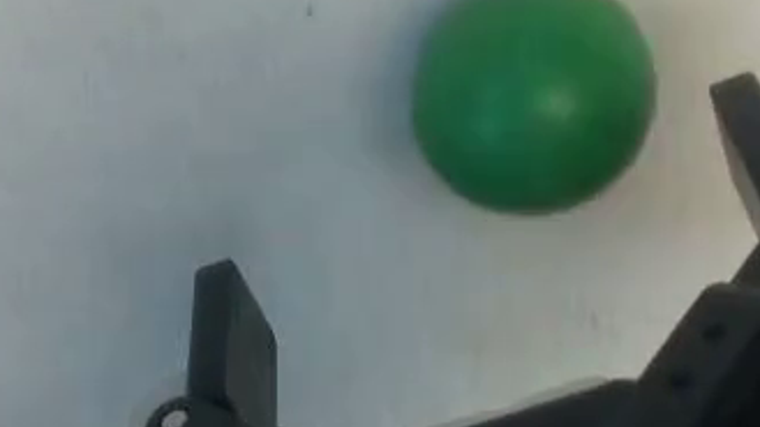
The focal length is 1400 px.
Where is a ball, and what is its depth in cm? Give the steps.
Pixel: (532, 86)
Endpoints: (412, 90), (654, 90)
Size in pixels = 654 - 412 = 242 px
Actual size ≈ 4.2 cm
Depth = focal length · actual size / size in pixels = 1400 · 4.2 / 242 = 24.3 cm
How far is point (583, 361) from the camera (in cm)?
32.4
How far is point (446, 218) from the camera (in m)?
0.300
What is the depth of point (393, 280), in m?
0.312
